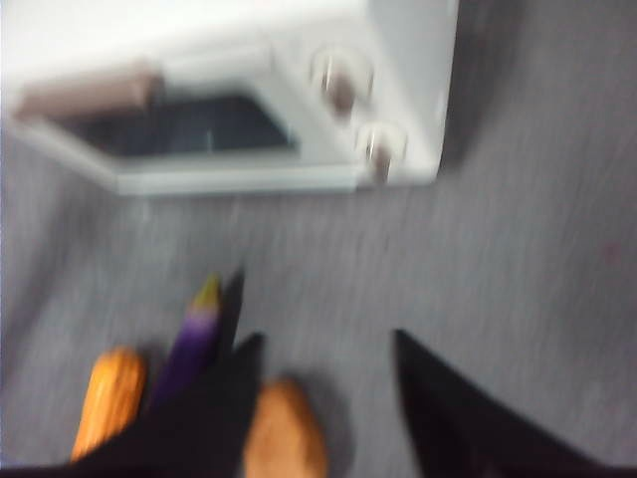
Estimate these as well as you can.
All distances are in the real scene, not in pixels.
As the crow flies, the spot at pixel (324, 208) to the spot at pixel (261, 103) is 13.4 centimetres.
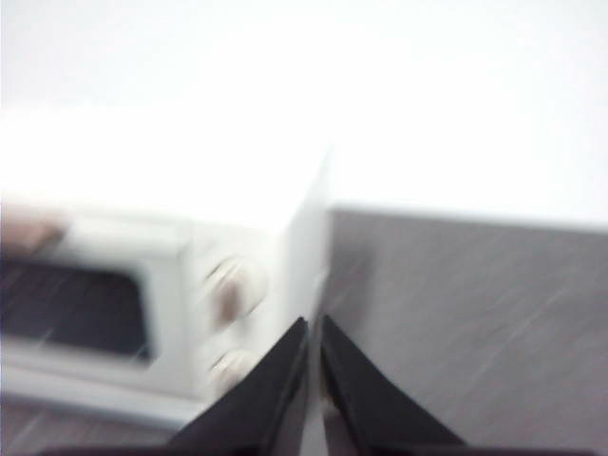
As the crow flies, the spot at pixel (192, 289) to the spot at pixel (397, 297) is 30.4 centimetres.
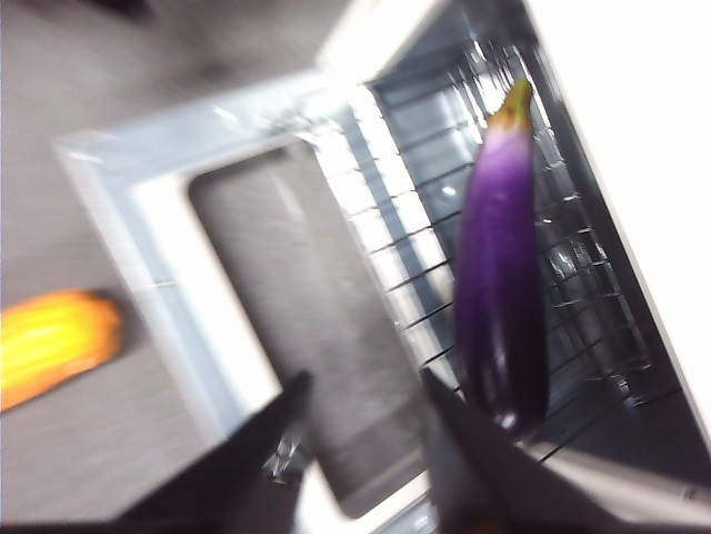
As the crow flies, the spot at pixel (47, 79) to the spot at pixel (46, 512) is 24.1 centimetres.
